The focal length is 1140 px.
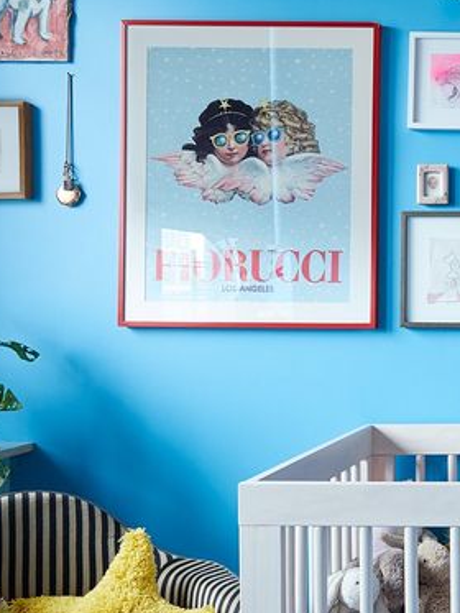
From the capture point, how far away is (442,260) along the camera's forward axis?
8.34 feet

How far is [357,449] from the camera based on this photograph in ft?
7.61

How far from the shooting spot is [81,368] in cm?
261

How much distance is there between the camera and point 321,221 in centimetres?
255

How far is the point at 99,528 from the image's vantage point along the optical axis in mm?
2181

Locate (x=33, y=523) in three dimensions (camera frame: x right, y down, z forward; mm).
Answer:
(-366, 404, 2135)

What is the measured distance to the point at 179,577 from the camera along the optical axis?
214 centimetres

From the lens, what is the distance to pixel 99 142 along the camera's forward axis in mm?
2601

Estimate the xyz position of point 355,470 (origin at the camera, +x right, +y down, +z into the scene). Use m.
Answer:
(0.26, 0.34, 2.35)

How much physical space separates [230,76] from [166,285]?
1.61 ft

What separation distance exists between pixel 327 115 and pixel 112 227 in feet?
1.80

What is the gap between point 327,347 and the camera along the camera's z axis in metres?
2.57

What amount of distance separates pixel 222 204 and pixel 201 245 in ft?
0.34

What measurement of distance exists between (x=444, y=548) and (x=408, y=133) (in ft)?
3.01

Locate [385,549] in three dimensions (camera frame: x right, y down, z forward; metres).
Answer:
(0.30, 0.47, 2.21)

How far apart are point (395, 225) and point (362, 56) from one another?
0.39 meters

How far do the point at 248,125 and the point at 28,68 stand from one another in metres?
0.52

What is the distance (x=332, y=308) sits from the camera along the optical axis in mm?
2554
